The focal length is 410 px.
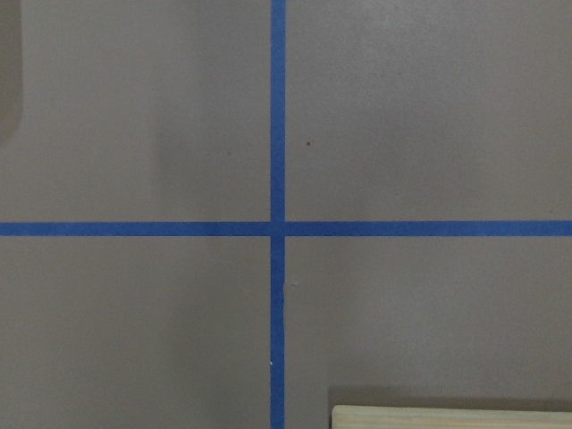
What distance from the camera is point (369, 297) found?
276 mm

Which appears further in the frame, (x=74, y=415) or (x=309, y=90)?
(x=74, y=415)

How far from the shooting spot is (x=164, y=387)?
0.292 meters

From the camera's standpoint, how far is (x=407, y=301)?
0.273 meters

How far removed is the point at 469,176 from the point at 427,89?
0.063 metres

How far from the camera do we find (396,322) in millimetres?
274

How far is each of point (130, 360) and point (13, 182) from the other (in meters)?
0.156

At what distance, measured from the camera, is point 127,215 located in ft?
0.961

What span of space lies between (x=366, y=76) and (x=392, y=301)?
15.0 centimetres

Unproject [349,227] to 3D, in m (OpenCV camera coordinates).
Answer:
(0.041, 0.010, 0.276)

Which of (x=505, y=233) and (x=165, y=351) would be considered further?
(x=165, y=351)

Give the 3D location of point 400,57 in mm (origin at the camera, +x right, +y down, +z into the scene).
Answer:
(74, -102, 271)

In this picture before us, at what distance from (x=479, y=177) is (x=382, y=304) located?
0.104 meters

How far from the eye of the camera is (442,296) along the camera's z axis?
271 millimetres

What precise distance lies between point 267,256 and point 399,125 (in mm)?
124

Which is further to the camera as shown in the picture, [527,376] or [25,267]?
[25,267]

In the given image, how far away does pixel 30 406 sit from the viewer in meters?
0.304

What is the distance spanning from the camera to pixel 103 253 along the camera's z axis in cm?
29.6

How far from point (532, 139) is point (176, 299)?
0.259m

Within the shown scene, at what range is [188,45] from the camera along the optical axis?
28.6 centimetres

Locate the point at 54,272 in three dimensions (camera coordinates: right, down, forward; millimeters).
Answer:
(-169, 43, 300)
